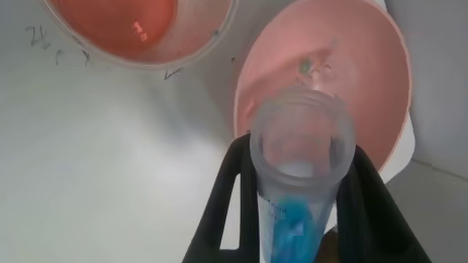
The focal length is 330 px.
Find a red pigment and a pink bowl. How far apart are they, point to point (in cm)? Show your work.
Red pigment: pixel (118, 8), depth ≈ 20.9 cm
Pink bowl: pixel (334, 28), depth ≈ 24.7 cm
Difference across the image ≈ 14.6 cm
Depth difference = 24.7 − 20.9 = 3.8 cm
Distance = √(difference across the image² + depth difference²) = √(14.6² + 3.8²) = 15.1 cm
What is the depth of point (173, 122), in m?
0.253
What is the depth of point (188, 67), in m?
0.245
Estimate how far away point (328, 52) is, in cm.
27.3
